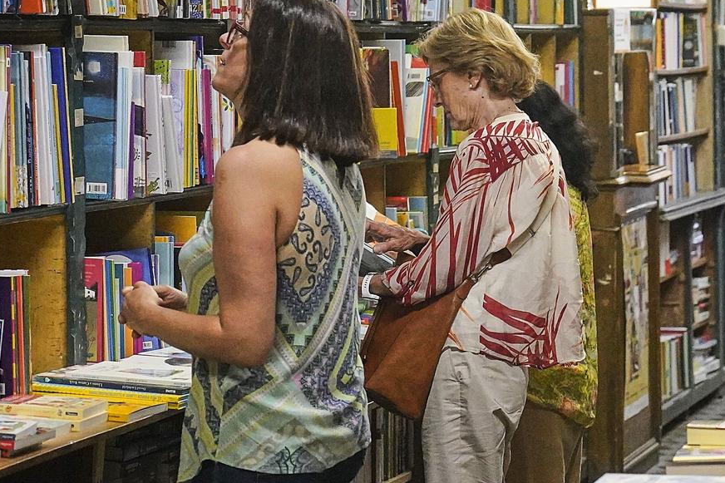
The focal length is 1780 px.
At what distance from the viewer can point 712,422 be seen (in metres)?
2.94

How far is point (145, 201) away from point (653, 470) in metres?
3.24

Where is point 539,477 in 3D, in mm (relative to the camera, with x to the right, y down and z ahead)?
(420, 560, 4236)

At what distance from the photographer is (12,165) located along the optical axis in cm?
346

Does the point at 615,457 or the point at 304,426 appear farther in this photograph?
the point at 615,457

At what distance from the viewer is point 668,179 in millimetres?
7269

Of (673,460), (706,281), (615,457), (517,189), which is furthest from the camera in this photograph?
(706,281)

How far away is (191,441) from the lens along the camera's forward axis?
2.92 meters

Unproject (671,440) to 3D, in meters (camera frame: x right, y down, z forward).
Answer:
(1.31, 0.84, 7.53)

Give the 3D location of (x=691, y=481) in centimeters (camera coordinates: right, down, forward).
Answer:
(46, 33, 247)

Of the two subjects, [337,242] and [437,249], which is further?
[437,249]

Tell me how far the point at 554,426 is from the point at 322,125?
4.96ft

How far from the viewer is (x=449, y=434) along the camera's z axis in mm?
3731

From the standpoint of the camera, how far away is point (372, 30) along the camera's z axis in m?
5.15

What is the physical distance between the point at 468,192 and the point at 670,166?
4508mm

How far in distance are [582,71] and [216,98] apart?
283 cm

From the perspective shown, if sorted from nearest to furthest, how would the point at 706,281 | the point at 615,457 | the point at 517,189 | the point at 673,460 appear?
1. the point at 673,460
2. the point at 517,189
3. the point at 615,457
4. the point at 706,281

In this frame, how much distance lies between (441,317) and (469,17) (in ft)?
2.16

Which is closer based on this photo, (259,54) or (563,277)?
(259,54)

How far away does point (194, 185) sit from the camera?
415 centimetres

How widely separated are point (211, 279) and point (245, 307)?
0.54 ft

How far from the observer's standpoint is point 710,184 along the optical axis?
9005mm

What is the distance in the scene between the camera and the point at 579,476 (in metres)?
4.59
